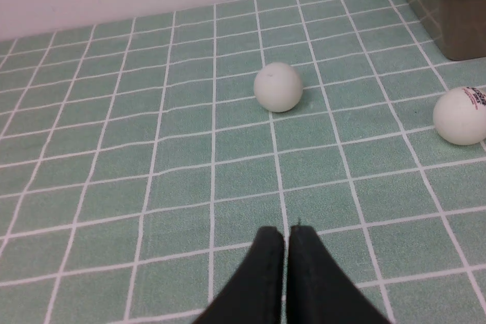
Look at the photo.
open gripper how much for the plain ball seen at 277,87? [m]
0.040

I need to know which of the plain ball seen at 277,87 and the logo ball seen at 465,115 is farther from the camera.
plain ball

